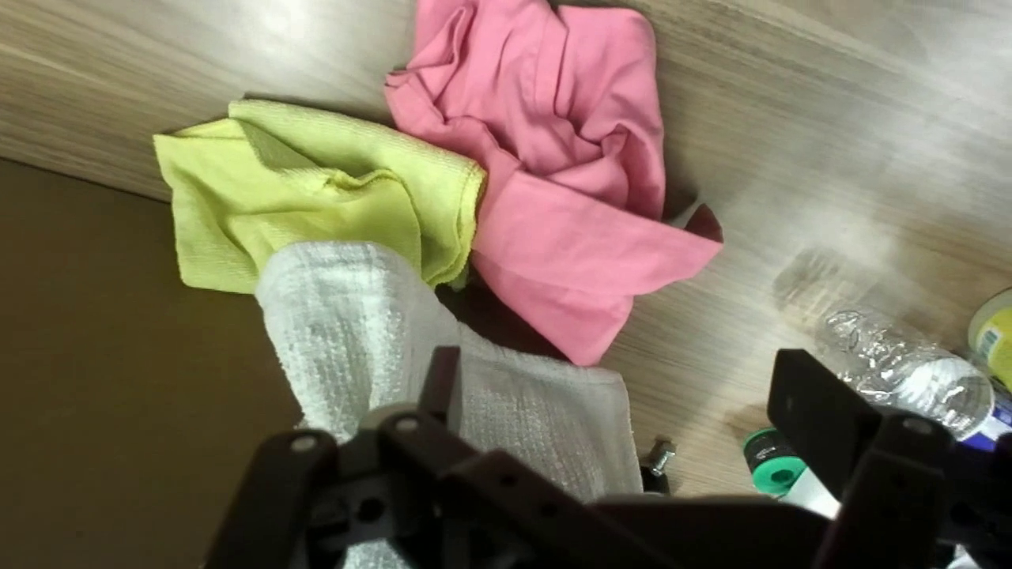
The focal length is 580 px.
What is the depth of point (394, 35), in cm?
32.9
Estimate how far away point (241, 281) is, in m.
0.34
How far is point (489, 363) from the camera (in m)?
0.34
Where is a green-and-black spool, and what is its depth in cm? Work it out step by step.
Position in the image: (775, 462)
Edge pixels: (749, 435), (791, 489)
Span in the image = √((791 - 749)² + (489 - 435)²) = 68 px
Physical span ≈ 5.8 cm
Distance = focal length · physical span / span in the image = 580 · 5.8 / 68 = 49.5 cm
